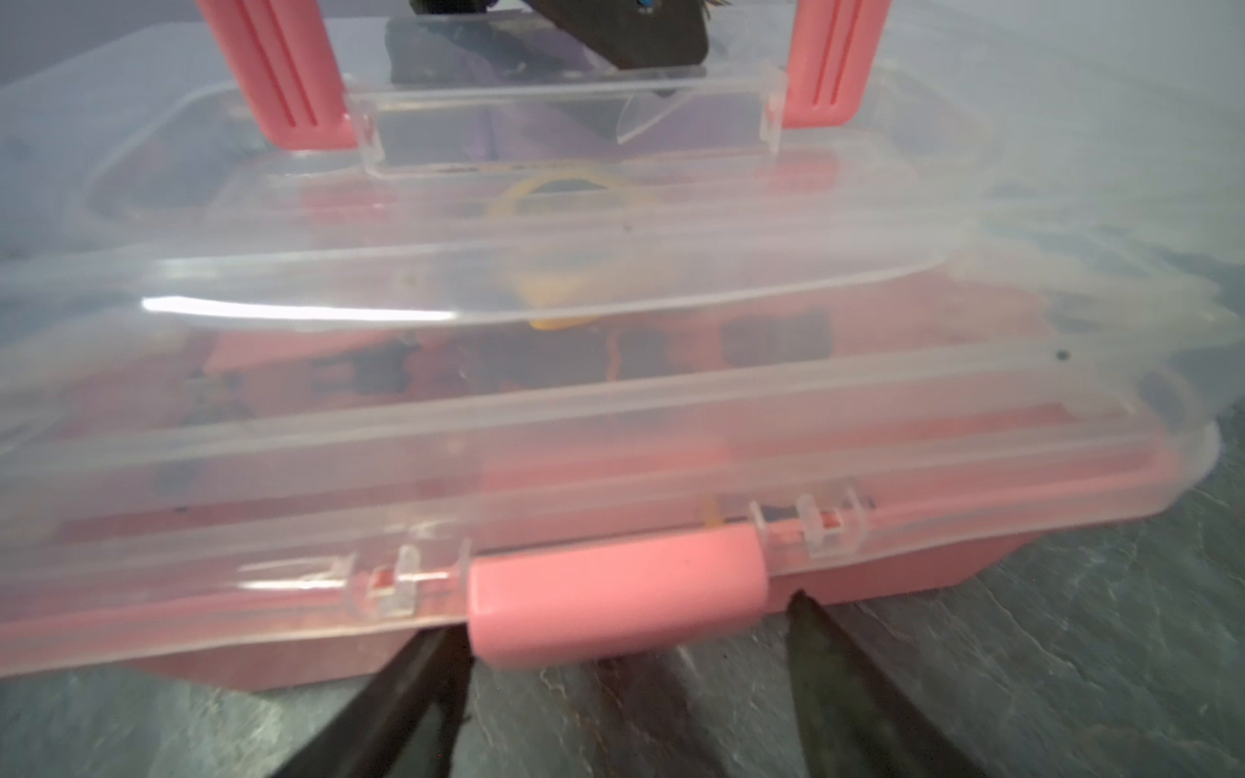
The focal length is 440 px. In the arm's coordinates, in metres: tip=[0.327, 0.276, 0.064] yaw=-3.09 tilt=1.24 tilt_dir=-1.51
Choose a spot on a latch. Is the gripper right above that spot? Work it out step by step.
Latch: pixel (606, 580)
Spot straight below the gripper: (626, 629)
Error right in the image ≈ -0.003 m
Error up in the image ≈ -0.002 m
Image right, in the arm's axes = (cos(yaw), sin(yaw)) = (cos(-3.09), sin(-3.09)) = (-0.999, -0.052)
Image up, in the arm's axes = (-sin(yaw), cos(yaw)) = (0.052, -0.999)
Move = error right × image right + error up × image up = -0.003 × (-0.999, -0.052) + (-0.002) × (0.052, -0.999) = (0.003, 0.002) m
Target = tip + move = (0.327, 0.276) + (0.003, 0.002) = (0.330, 0.278) m
Length of the move = √(0.003² + 0.002²) = 0.004 m
Lined up (within 0.02 m)? 0.004 < 0.02, so yes
